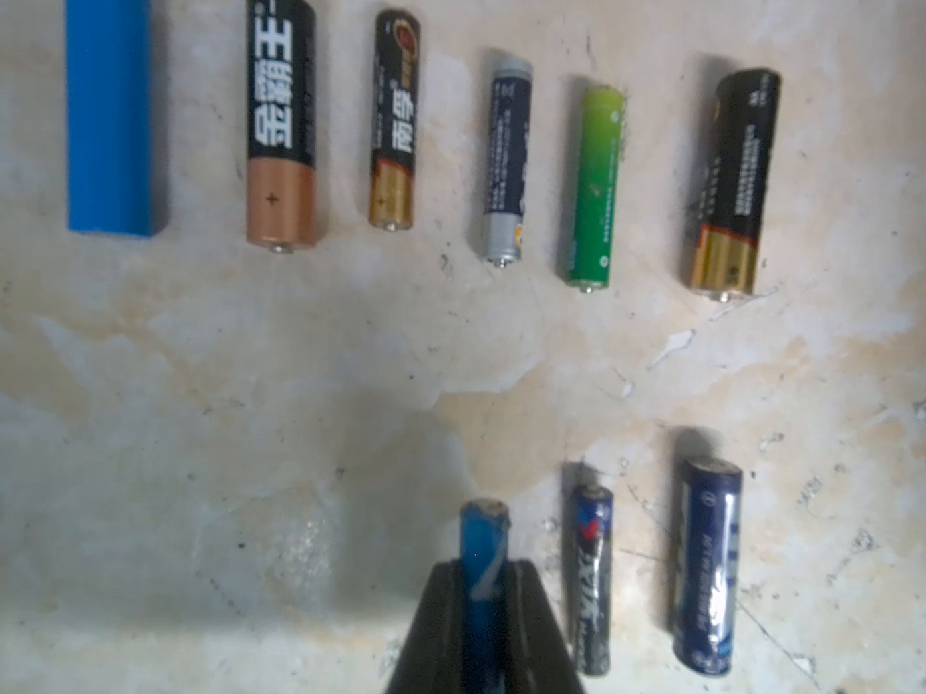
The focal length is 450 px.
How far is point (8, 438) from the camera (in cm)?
10.1
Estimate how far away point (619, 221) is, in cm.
11.4
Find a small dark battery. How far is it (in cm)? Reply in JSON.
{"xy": [593, 498], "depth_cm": 10.9}
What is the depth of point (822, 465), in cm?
12.3
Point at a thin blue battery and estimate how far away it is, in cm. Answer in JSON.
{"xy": [107, 3], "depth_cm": 8.8}
